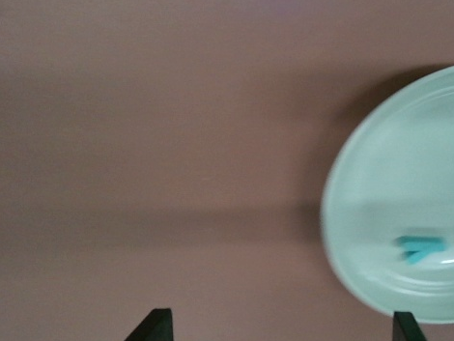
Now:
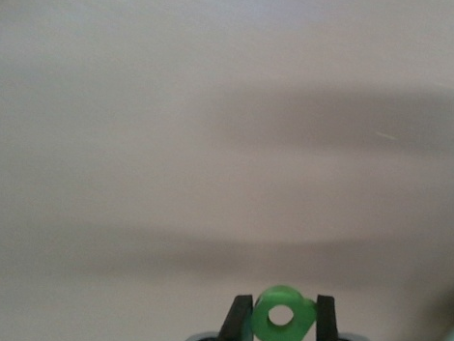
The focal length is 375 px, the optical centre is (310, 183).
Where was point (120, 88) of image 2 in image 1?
out of view
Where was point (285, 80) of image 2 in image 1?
out of view
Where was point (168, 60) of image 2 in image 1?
out of view
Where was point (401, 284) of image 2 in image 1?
[290, 102]
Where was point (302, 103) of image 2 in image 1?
out of view
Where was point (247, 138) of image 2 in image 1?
out of view
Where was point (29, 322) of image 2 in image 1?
out of view
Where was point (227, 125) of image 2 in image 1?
out of view
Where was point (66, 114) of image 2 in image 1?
out of view
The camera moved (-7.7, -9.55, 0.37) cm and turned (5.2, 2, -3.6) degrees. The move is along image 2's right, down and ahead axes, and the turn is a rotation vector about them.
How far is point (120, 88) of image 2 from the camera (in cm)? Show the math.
Same point in image 1: out of view, so can't triangulate
Depth by eye ≈ 19.1 cm
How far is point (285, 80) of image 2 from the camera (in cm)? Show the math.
Same point in image 1: out of view, so can't triangulate
Depth by eye ≈ 19.4 cm
